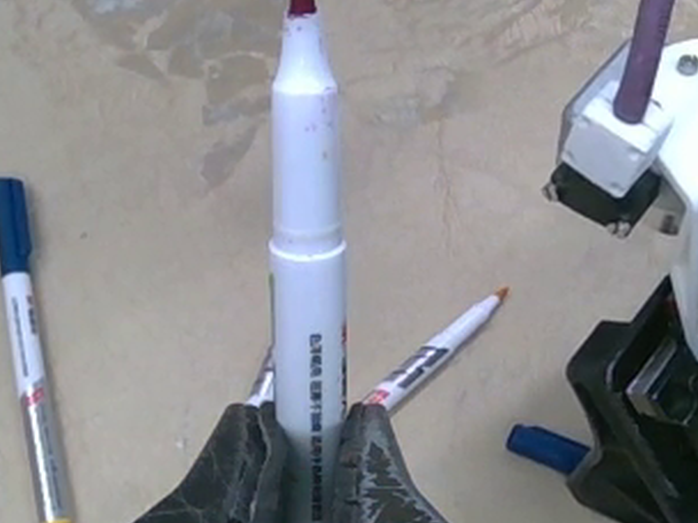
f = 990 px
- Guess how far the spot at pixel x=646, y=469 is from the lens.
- Around 27.7 cm.
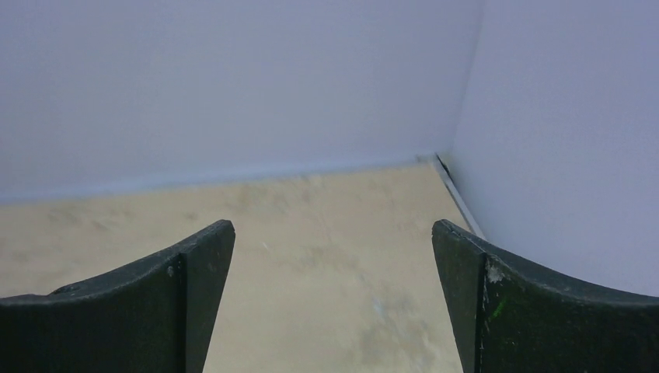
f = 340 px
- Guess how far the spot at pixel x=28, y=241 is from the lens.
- Around 47.3 cm.
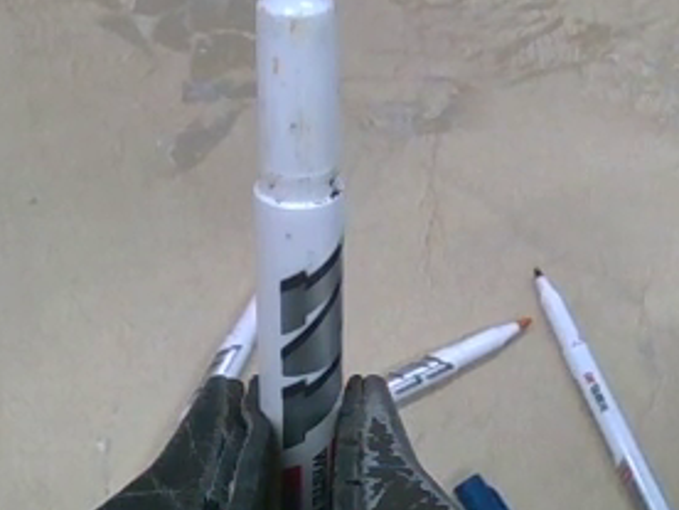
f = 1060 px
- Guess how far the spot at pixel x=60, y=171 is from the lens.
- Around 38.3 cm.
